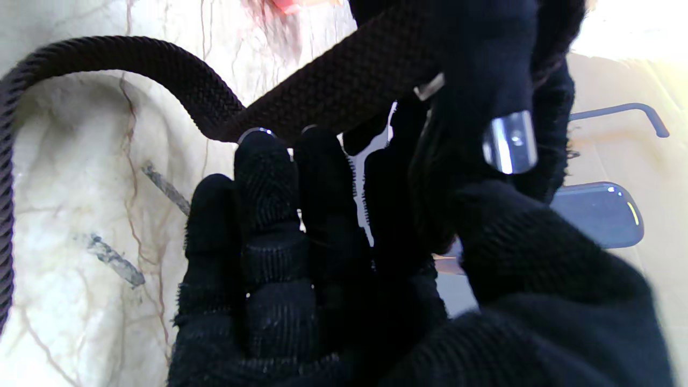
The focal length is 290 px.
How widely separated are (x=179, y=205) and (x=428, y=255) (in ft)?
0.57

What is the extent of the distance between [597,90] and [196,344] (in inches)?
22.66

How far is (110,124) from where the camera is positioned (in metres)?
0.16

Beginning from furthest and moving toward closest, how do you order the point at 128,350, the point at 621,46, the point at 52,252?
the point at 621,46 > the point at 128,350 > the point at 52,252

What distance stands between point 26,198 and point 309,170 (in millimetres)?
131

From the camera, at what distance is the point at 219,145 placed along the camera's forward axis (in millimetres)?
248

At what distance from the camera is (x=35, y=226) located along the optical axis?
12.8 cm

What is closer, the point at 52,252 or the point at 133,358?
the point at 52,252

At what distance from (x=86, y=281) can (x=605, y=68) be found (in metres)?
0.65

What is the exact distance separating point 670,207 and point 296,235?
17.74 inches

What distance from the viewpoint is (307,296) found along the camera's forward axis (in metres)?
0.09

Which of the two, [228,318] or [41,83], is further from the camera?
[41,83]

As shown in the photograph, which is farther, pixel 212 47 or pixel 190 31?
pixel 212 47

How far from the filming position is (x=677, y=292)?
0.29m

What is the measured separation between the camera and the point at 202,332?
0.08 m

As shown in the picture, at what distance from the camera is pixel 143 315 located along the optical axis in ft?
0.57

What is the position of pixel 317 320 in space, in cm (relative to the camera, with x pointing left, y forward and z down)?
(0.8, 8.6, 3.7)

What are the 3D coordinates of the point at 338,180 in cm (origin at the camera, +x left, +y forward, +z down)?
(0.2, 10.4, -0.4)

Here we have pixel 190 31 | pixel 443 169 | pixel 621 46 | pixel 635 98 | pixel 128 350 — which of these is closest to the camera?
pixel 443 169

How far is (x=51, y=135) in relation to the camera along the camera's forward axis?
0.449 feet

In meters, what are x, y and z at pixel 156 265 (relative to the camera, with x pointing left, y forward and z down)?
(0.118, 0.183, 0.045)

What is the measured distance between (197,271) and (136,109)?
141 mm

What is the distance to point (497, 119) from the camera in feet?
0.25
